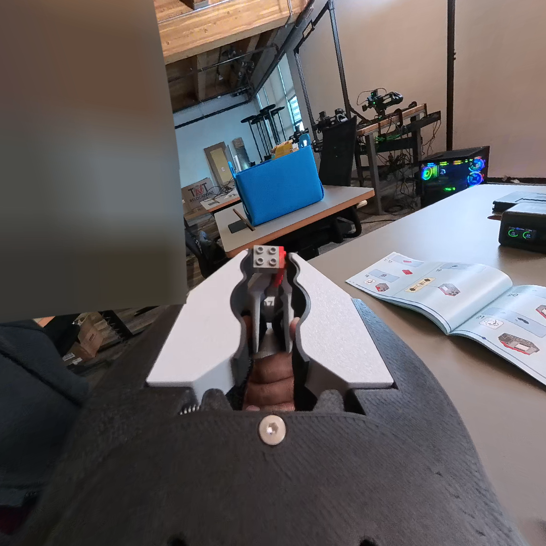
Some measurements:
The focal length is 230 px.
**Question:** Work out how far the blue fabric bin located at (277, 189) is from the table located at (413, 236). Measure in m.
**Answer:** 0.751 meters

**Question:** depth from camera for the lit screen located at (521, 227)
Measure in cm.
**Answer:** 35.0 centimeters

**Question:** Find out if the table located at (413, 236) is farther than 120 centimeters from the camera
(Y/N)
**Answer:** N

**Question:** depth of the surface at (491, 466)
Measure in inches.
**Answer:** 7.0 inches

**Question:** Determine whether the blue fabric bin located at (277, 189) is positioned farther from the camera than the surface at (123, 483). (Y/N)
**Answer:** Y

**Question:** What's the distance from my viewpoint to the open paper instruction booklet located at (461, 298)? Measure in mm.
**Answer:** 296 millimeters

